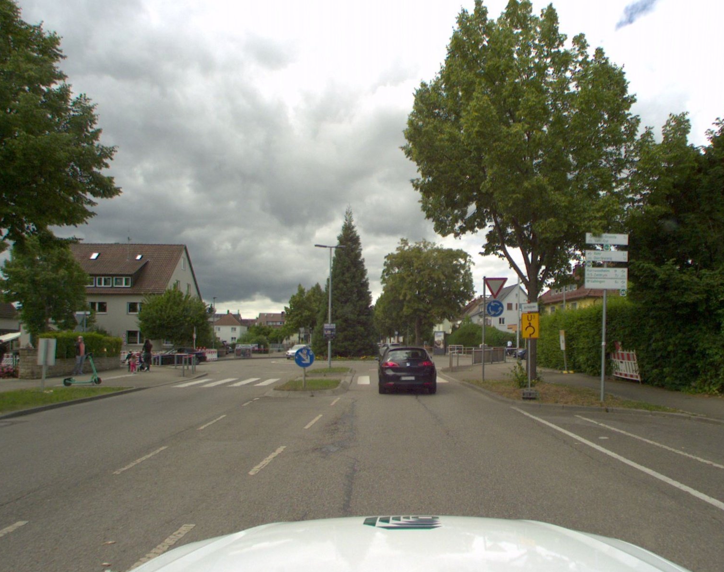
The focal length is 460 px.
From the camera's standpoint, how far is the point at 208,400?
1261 centimetres

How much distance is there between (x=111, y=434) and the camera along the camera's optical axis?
8.19m

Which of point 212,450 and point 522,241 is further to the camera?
point 522,241

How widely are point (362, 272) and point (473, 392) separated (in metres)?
26.7

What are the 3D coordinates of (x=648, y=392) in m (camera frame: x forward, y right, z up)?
(11.48, 7.60, -2.76)

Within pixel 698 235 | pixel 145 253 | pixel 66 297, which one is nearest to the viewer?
pixel 698 235

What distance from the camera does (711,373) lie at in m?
11.3

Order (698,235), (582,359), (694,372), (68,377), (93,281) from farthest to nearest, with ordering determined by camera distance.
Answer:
(93,281) → (68,377) → (582,359) → (694,372) → (698,235)

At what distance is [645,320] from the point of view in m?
13.3

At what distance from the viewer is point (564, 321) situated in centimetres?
1944

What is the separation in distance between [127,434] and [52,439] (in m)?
1.14

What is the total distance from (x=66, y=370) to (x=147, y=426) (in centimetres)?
1705

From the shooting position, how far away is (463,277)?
6079 centimetres

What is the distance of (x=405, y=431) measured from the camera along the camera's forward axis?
760 centimetres

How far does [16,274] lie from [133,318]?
10430 millimetres

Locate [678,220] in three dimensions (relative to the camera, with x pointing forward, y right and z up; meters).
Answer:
(12.33, 8.68, 1.76)

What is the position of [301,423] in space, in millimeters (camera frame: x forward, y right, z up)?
(8642, -1125, -2583)

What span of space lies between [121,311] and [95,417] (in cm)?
4380

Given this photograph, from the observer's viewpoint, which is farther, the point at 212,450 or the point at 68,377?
the point at 68,377

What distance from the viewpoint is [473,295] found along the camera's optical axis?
204 feet

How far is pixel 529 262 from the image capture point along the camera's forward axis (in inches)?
538

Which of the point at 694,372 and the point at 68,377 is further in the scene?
the point at 68,377

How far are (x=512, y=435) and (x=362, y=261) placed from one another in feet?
110
